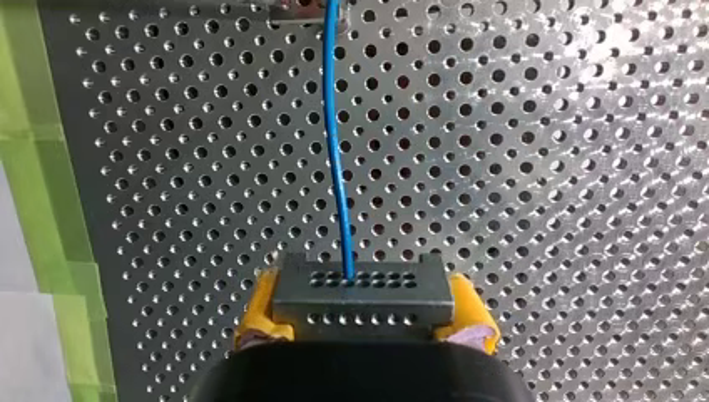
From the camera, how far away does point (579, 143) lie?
330 millimetres

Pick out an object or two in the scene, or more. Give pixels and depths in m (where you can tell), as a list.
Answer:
- cable (335,126)
- table (542,168): 0.336 m
- connector (363,290)

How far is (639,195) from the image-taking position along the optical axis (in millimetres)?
338

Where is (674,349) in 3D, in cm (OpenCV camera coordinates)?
(23.3, 9.8, 37.0)

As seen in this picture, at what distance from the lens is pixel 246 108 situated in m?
0.336

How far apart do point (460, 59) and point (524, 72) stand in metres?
0.041

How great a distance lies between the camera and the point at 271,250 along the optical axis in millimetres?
367

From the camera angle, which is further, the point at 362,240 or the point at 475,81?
the point at 362,240

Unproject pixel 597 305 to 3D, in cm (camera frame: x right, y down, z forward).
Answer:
(17.3, 6.5, 36.4)

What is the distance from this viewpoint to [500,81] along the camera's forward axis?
0.324 m

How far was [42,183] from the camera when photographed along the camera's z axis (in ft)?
1.190

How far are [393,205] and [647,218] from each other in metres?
0.172

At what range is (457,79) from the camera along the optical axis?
32.2cm

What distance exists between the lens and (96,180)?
1.178 ft

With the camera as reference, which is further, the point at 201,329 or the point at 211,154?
the point at 201,329

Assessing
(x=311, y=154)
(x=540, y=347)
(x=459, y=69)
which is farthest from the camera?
(x=540, y=347)

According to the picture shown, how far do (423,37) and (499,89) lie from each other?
58 mm

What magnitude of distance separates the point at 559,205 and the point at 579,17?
0.389 ft
